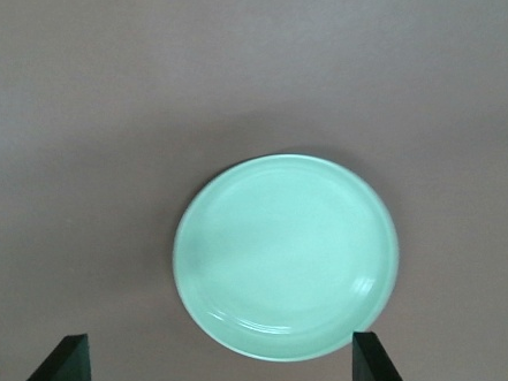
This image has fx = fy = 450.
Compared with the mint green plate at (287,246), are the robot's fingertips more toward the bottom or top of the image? bottom
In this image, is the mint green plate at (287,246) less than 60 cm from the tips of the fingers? yes
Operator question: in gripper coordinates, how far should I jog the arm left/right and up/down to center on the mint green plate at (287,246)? 4.8 cm to the right, then 3.3 cm down
